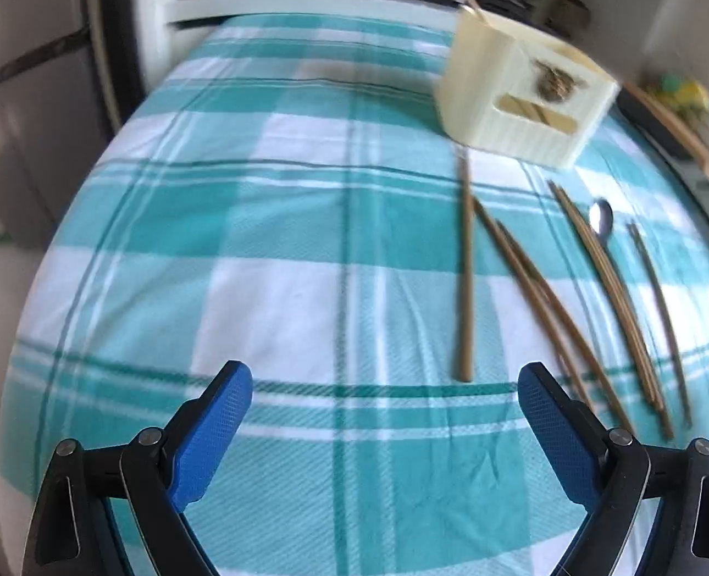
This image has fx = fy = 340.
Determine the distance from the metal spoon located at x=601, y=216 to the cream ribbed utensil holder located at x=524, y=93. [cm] Around 13.8 centimetres, point to point.
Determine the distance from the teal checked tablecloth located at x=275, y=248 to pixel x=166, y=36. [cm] Around 68.8 centimetres, point to point.
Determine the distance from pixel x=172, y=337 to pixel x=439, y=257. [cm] Around 17.4 centimetres, point to point.
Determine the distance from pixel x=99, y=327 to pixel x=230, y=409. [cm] Around 13.5 centimetres, point to point.
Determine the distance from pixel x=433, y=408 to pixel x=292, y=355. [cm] Around 7.9 centimetres, point to point.
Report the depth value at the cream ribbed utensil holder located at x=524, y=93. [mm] Close to 243 millimetres.
